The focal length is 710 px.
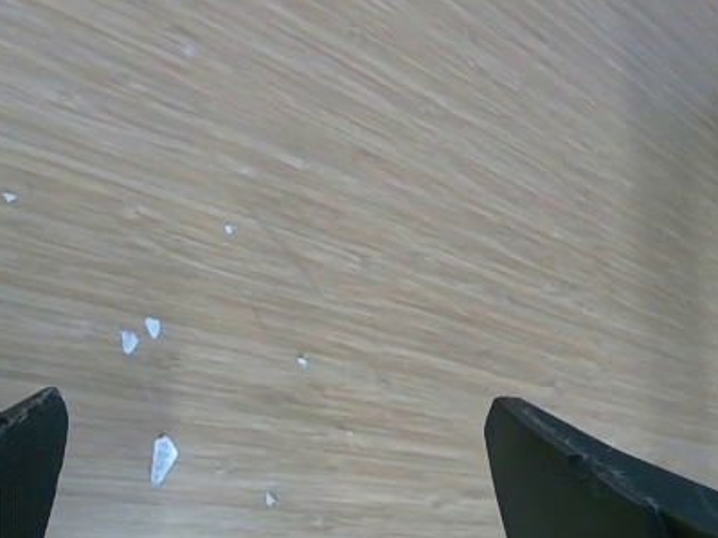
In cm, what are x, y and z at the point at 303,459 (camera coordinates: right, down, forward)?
(-2.2, 7.4, 26.8)

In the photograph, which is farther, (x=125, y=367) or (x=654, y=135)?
(x=654, y=135)

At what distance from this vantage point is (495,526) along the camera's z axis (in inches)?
13.21

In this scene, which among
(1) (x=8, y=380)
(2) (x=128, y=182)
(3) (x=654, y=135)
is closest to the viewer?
(1) (x=8, y=380)

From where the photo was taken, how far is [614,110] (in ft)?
1.673

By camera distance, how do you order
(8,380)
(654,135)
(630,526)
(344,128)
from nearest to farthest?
(630,526), (8,380), (344,128), (654,135)

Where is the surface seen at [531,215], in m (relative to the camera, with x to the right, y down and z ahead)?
(0.097, -0.030, 0.412)

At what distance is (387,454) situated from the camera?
299mm

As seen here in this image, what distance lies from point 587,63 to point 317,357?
322 millimetres

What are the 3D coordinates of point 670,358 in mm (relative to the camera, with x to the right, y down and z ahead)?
(208, 61, 489)

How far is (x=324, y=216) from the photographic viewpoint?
0.305 metres

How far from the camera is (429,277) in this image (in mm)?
342

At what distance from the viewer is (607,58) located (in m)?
0.520

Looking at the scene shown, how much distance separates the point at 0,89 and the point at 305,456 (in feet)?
0.552

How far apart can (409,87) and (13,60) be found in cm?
19.5

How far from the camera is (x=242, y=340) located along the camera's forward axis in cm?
26.2

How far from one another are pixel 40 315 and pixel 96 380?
2.7 cm

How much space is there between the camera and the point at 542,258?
411 mm

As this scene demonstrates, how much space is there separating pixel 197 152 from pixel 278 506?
0.449ft

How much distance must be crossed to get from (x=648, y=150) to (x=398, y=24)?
25.2 cm

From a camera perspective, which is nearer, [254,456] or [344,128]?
[254,456]

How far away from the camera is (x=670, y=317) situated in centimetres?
50.1

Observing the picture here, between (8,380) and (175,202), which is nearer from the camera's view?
(8,380)
